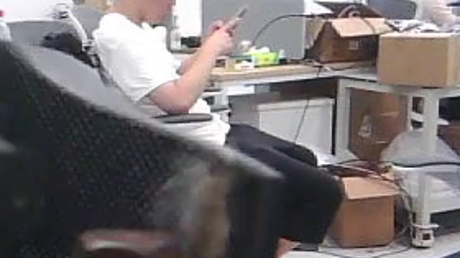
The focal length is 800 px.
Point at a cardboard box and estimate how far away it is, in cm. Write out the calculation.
Location: (365, 224)
Edge pixels: (361, 247), (367, 178)
Span in the image = sqrt((367 - 361)**2 + (247 - 178)**2) = 69 px
Real span ~ 27.9 cm
Depth = focal length * real span / span in the image = 800 * 27.9 / 69 = 323.5 cm
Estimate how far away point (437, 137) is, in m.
3.301
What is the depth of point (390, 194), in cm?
319.4
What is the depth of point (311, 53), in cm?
360.0
